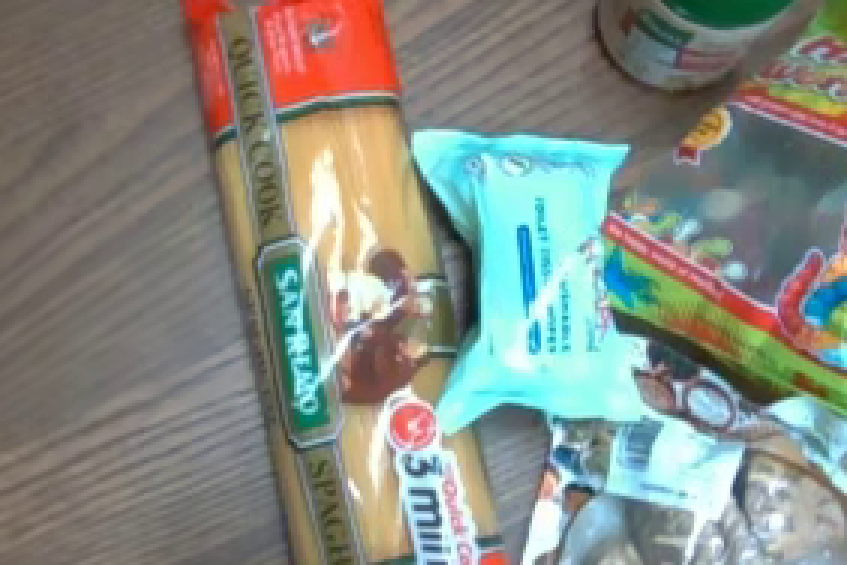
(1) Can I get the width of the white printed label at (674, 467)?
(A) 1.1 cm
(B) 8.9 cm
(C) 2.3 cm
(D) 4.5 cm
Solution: (D) 4.5 cm
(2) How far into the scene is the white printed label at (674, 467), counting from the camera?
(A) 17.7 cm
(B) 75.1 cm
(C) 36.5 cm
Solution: (C) 36.5 cm
